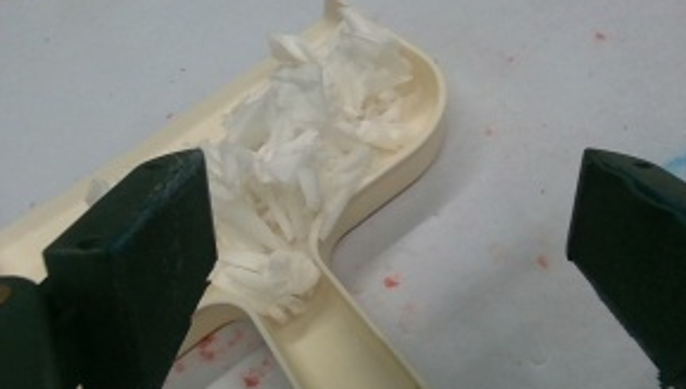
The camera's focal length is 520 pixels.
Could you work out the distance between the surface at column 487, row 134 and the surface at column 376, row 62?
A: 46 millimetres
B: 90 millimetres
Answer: A: 46 millimetres
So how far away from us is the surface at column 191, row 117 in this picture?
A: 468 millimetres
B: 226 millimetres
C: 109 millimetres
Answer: B: 226 millimetres
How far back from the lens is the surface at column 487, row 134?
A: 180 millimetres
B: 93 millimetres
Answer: A: 180 millimetres
